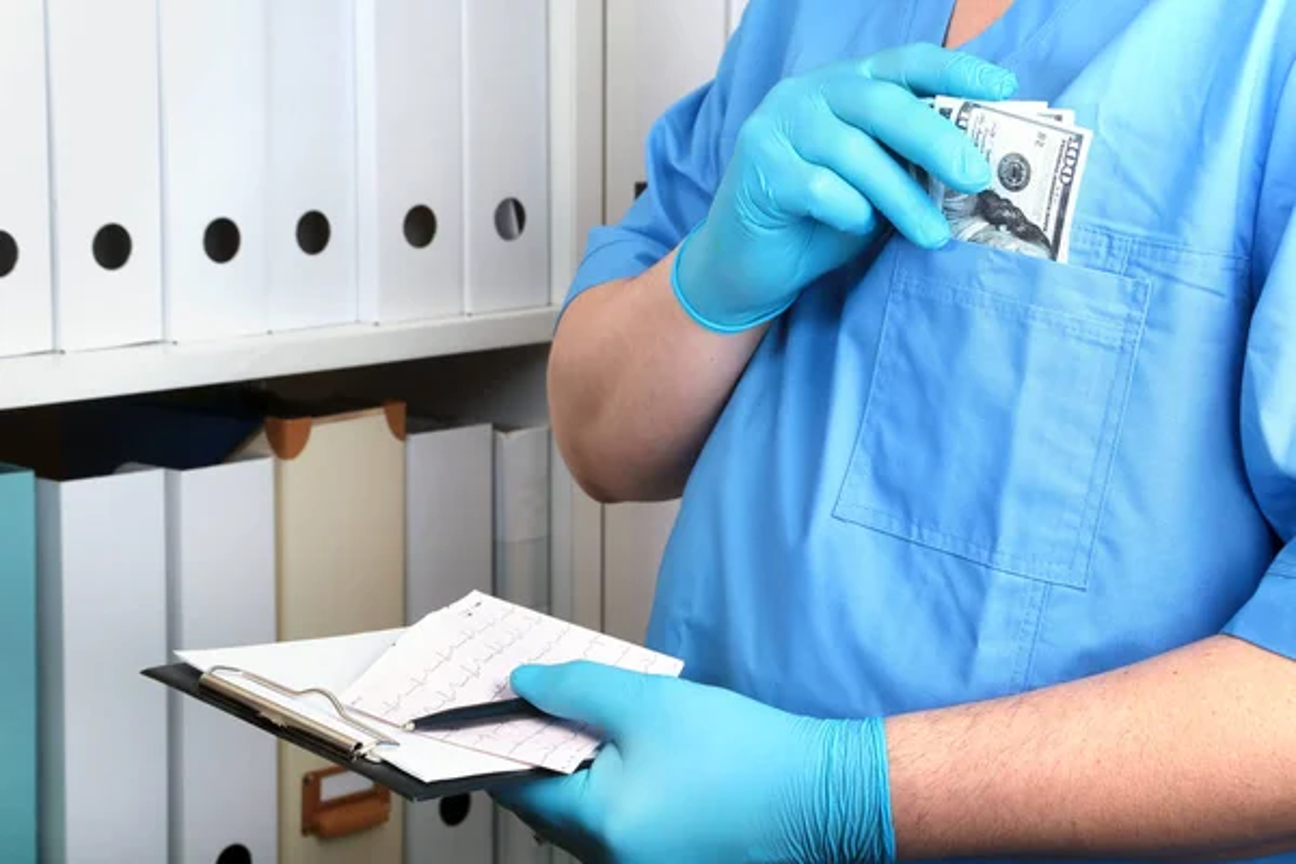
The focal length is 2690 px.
Q1. Range to the white binder near x=521, y=517, in m?
A1. 1.82 m

Q2. How far away does the scrub top sleeve near x=666, y=184 sit from the point where this was shot, in m?
A2. 1.42 m

Q3. how far between the clipboard near x=325, y=741 and the blue latex glove near x=832, y=180
Measure in m.
A3. 0.34 m

Q4. camera to the clipboard near x=325, y=741 distance pls
Measure in m.
A4. 1.16 m

Q5. Checking: how far is the ecg printout from my camera right now, in m?
A5. 1.26 m

Q6. Camera-to-pixel x=741, y=739 range, in m?
A6. 1.19 m

